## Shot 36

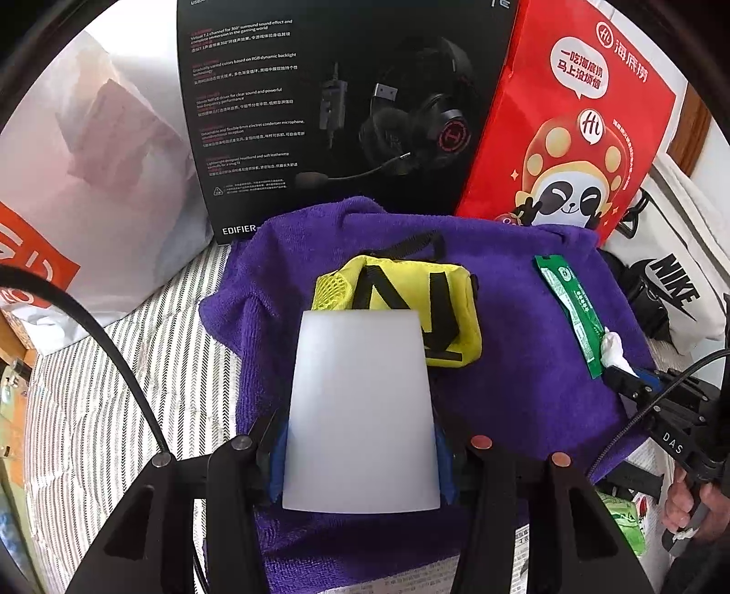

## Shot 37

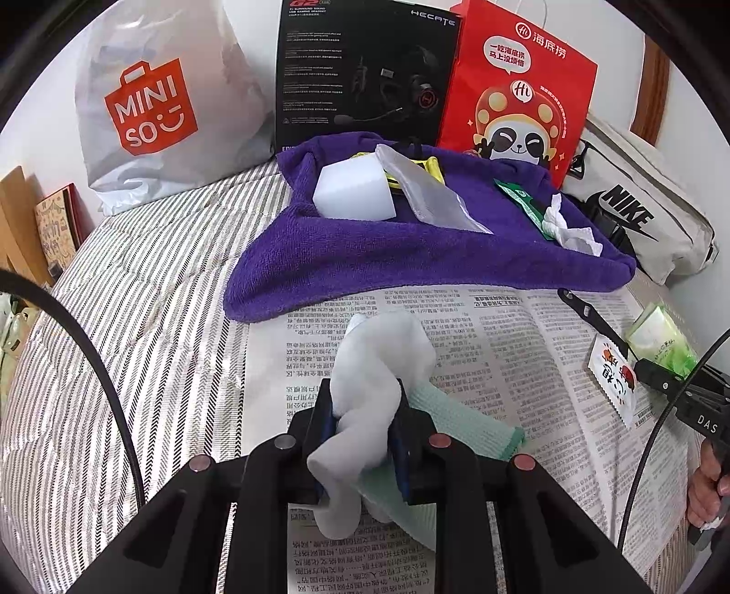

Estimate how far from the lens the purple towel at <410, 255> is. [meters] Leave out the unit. 0.164
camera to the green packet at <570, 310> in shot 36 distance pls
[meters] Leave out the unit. 0.201
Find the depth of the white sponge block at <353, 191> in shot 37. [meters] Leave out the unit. 0.171
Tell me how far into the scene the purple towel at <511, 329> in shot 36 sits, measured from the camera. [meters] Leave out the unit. 0.191
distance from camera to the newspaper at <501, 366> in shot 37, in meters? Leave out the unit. 0.144
